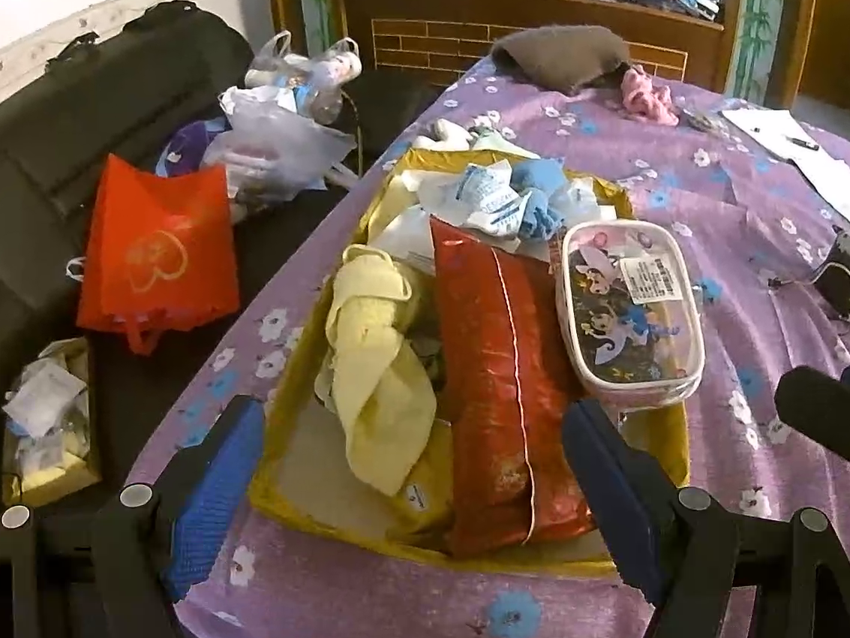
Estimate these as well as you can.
1. Taking the camera as the origin, where is the pale yellow plush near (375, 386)? Express it as x, y, z in inches along x right, y down, z forward.
(-0.7, 1.6, 7.8)
